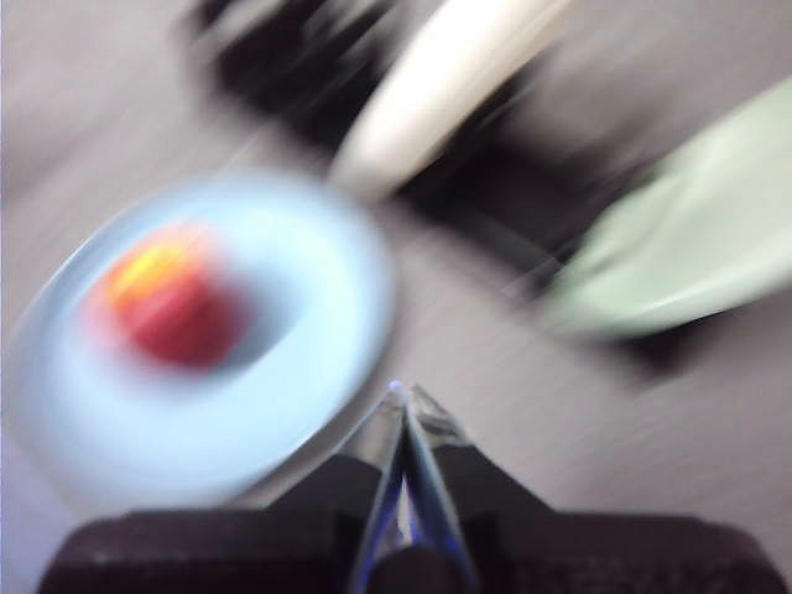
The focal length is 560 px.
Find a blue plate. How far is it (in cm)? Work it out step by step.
Position in the image: (125, 432)
Edge pixels: (42, 474), (352, 206)
Span in pixels = sqrt((352 - 42)^2 + (474 - 206)^2) = 410 px
Real span ≈ 24.2 cm
Depth = focal length * real span / span in pixels = 560 * 24.2 / 410 = 33.1 cm
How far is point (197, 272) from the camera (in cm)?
27.9
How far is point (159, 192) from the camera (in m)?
0.406
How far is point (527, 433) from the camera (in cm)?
30.8
